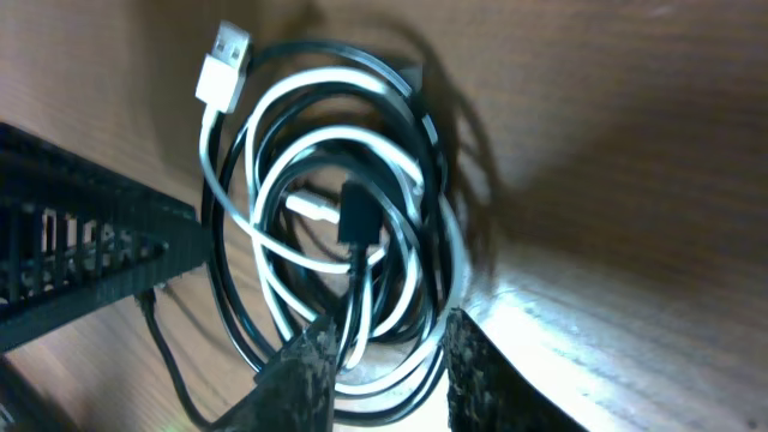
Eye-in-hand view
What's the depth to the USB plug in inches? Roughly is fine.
~6 inches
